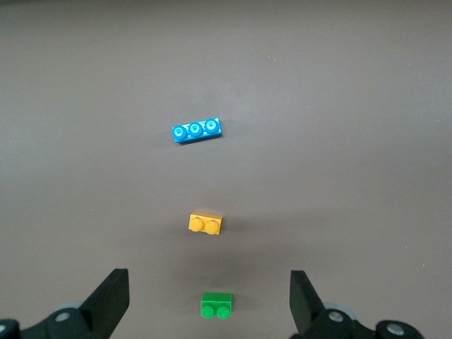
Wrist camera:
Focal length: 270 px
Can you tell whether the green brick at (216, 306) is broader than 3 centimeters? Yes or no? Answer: Yes.
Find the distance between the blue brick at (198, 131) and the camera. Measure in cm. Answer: 53.4 centimeters.
